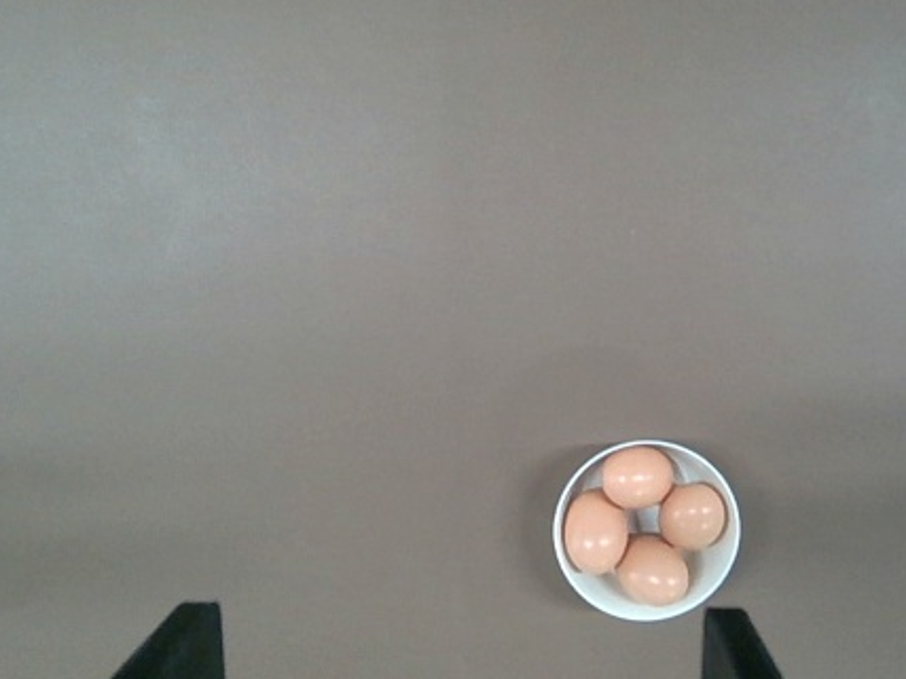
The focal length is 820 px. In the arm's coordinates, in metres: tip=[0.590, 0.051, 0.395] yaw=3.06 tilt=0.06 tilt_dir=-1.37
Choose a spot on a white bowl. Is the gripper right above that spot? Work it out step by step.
White bowl: pixel (710, 565)
Spot straight below the gripper: (511, 377)
Offset right in the picture ≈ 0.129 m
Offset up in the picture ≈ -0.123 m
Picture right, in the arm's axes = (cos(yaw), sin(yaw)) = (cos(3.06), sin(3.06)) = (-0.997, 0.082)
Picture up, in the arm's axes = (-sin(yaw), cos(yaw)) = (-0.082, -0.997)
Move = offset right × picture right + offset up × picture up = 0.129 × (-0.997, 0.082) + (-0.123) × (-0.082, -0.997) = (-0.119, 0.133) m
Target = tip + move = (0.590, 0.051) + (-0.119, 0.133) = (0.471, 0.184) m
Length of the move = √((-0.119)² + 0.133²) = 0.178 m
Lined up (within 0.02 m)? 0.178 ≥ 0.02, so no
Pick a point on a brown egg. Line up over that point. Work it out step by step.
Brown egg: pixel (653, 572)
Spot straight below the gripper: (511, 377)
Offset right in the picture ≈ 0.089 m
Offset up in the picture ≈ -0.119 m
Picture right, in the arm's axes = (cos(yaw), sin(yaw)) = (cos(3.06), sin(3.06)) = (-0.997, 0.082)
Picture up, in the arm's axes = (-sin(yaw), cos(yaw)) = (-0.082, -0.997)
Move = offset right × picture right + offset up × picture up = 0.089 × (-0.997, 0.082) + (-0.119) × (-0.082, -0.997) = (-0.079, 0.126) m
Target = tip + move = (0.590, 0.051) + (-0.079, 0.126) = (0.511, 0.177) m
Length of the move = √((-0.079)² + 0.126²) = 0.149 m
Lined up before moving (within 0.02 m)? 0.149 ≥ 0.02, so no
